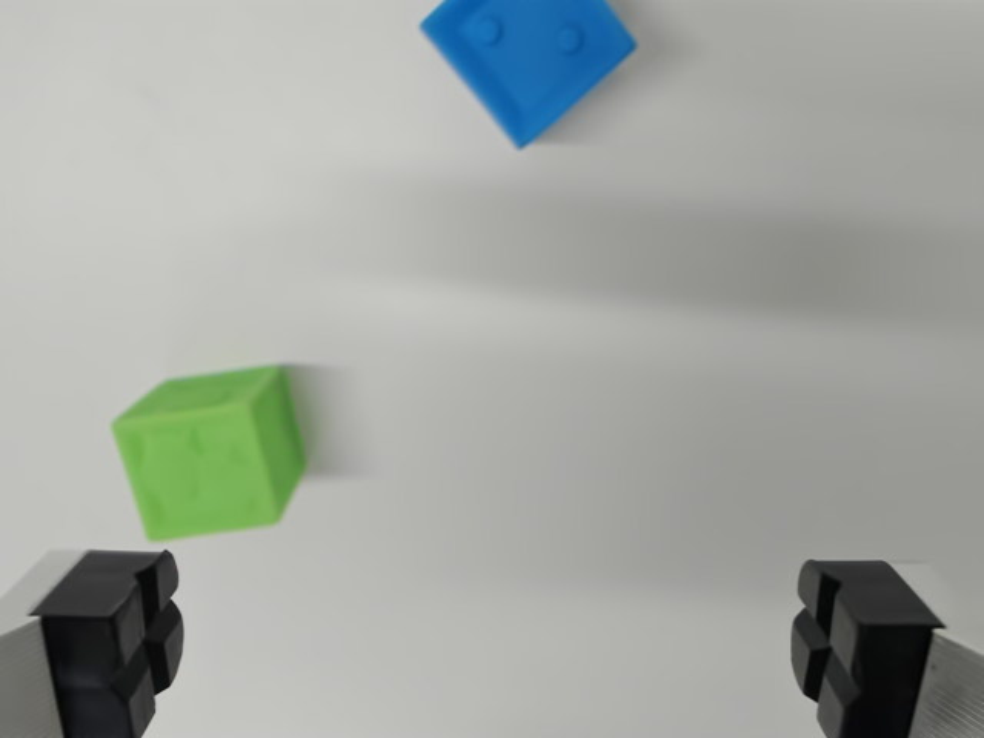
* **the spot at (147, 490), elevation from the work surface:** 5cm
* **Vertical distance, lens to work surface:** 34cm
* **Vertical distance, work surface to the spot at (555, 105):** 5cm
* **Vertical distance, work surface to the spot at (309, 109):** 0cm
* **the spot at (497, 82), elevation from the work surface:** 5cm
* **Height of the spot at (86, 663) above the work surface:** 26cm
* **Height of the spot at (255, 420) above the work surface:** 5cm
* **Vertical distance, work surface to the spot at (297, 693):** 0cm
